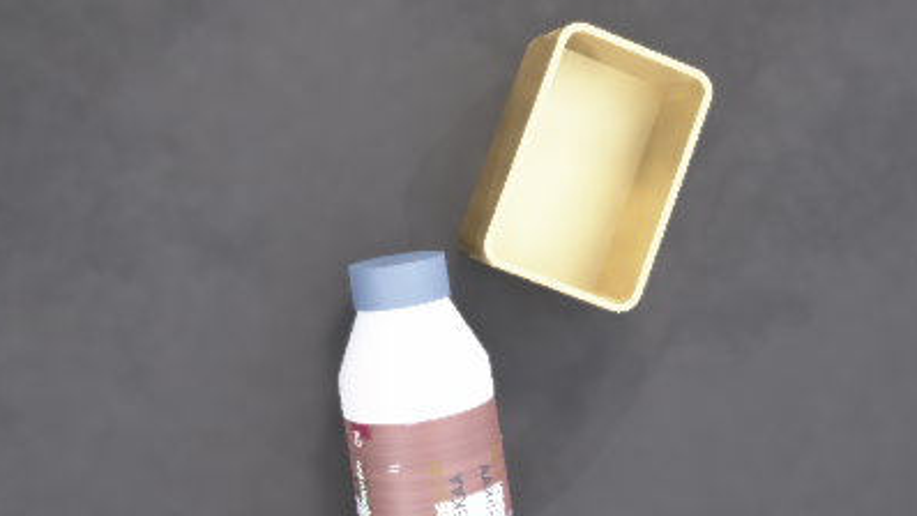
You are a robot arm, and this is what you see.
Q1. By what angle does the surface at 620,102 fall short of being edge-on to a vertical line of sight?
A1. ~90 degrees.

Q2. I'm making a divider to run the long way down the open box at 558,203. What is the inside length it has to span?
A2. ~3 inches.

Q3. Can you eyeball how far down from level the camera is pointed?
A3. ~76 degrees.

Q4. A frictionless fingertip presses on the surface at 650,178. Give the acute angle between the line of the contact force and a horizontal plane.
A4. ~0 degrees.

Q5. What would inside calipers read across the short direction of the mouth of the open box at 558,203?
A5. ~2 inches.

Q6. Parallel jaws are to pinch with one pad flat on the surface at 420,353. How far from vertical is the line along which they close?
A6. ~26 degrees.

